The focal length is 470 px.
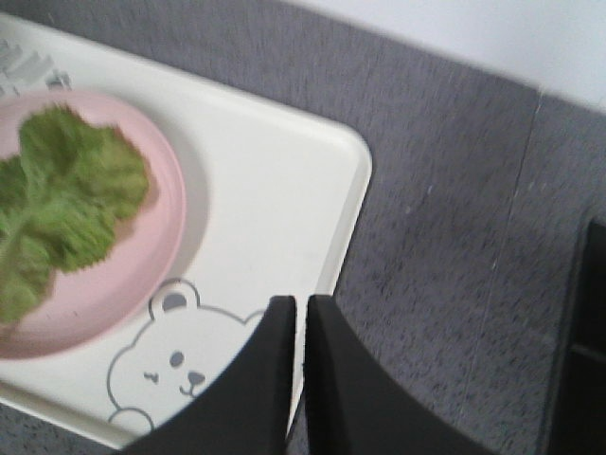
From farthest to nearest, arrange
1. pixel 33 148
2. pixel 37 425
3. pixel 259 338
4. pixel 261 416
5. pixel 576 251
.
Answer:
pixel 576 251, pixel 33 148, pixel 37 425, pixel 259 338, pixel 261 416

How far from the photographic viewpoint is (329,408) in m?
0.072

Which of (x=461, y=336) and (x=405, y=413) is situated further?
(x=461, y=336)

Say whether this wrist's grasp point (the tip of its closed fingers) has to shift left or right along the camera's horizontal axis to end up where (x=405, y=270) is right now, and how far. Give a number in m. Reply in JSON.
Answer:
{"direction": "right", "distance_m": 0.077}

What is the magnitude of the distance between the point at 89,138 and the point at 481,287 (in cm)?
31.6

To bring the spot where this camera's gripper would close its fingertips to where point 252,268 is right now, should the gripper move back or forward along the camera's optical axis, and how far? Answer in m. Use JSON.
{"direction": "forward", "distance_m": 0.229}

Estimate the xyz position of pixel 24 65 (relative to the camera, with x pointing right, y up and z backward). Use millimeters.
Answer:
(-236, 124, -399)

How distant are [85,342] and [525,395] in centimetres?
29.7

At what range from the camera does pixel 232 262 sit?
1.147 ft

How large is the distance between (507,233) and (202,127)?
0.259m

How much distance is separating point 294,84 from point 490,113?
0.173 m

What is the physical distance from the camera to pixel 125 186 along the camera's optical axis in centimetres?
34.5

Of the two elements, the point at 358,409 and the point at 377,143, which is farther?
the point at 377,143

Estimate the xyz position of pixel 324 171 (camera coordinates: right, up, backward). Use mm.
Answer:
(16, 34, -380)

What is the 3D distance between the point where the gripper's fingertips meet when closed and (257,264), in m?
0.233

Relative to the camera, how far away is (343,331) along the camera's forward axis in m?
0.096

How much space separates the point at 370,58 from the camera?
1.398 ft

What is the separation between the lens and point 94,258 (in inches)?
13.18

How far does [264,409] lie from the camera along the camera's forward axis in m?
0.069

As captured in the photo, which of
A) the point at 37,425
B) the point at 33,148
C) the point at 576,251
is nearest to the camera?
the point at 37,425

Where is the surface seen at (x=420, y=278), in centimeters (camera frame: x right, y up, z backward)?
(8.9, -4.9, -35.7)

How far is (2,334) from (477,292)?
333mm

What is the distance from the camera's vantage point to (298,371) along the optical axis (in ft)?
1.039

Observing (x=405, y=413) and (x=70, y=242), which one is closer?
(x=405, y=413)

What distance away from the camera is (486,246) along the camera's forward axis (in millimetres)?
369

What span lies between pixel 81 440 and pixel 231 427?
0.299 meters

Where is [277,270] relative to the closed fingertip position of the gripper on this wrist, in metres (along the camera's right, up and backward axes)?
(-0.020, -0.013, -0.229)
